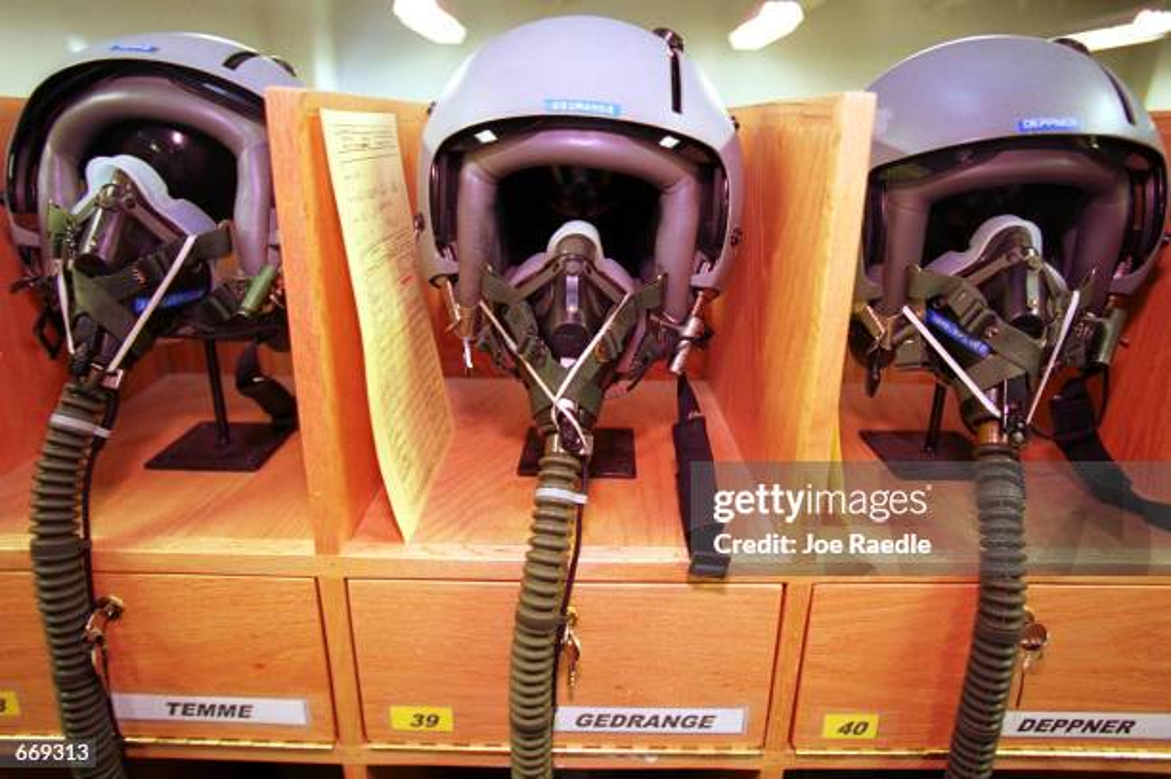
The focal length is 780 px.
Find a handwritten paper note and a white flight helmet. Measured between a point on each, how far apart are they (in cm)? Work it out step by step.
Handwritten paper note: at (391, 309), depth: about 63.9 cm
White flight helmet: at (582, 165), depth: about 61.0 cm
Offset across the image: about 19.1 cm
Depth offset = 63.9 - 61.0 = 2.9 cm
Total distance = sqrt(offset across the image^2 + depth offset^2) = sqrt(19.1^2 + 2.9^2) = 19.3 cm
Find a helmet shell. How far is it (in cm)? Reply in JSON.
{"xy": [588, 92], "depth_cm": 57.2}
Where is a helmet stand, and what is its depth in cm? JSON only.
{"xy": [222, 431], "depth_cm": 77.7}
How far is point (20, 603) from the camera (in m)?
0.62
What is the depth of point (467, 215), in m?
0.64
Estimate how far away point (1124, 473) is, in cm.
71.3
